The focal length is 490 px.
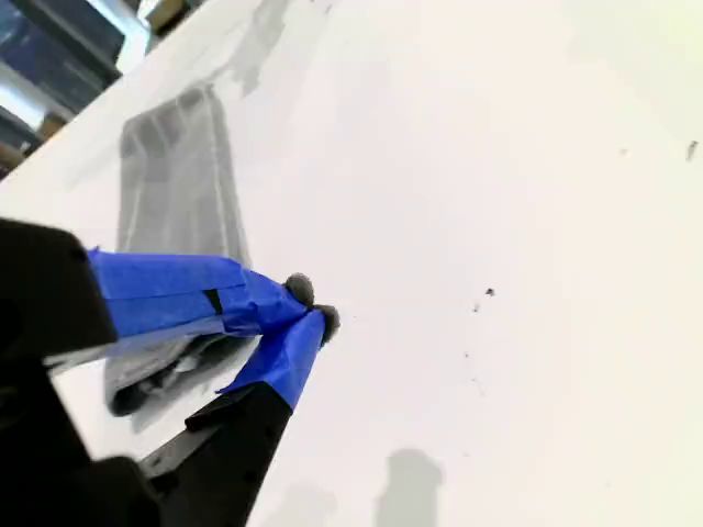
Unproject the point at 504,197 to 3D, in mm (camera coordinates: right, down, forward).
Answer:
(65, -28, 215)

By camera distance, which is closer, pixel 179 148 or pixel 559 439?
pixel 559 439

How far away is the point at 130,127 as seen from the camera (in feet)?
1.633

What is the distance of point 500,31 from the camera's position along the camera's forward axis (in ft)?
0.867

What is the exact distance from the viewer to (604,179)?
19.4 centimetres

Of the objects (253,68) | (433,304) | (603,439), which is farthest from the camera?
(253,68)

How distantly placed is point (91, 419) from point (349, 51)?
285mm

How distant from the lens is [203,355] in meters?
0.267

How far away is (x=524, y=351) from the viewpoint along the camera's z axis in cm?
17.9

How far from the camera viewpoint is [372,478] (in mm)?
188

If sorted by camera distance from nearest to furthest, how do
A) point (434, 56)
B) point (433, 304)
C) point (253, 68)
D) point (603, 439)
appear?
point (603, 439), point (433, 304), point (434, 56), point (253, 68)

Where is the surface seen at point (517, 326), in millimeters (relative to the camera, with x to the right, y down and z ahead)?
(60, 24, 185)

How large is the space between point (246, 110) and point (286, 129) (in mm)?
61

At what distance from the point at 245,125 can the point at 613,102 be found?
0.814ft

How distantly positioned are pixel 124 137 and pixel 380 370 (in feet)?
1.336

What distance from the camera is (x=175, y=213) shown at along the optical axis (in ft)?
1.184

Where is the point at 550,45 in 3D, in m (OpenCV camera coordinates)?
(0.094, -0.105, 0.240)

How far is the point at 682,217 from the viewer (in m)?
0.171

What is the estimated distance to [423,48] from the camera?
0.960 feet

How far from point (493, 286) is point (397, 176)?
0.085 m

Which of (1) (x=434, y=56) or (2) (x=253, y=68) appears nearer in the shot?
(1) (x=434, y=56)

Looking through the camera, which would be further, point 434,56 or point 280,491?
point 434,56

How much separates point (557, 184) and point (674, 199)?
4.2 cm
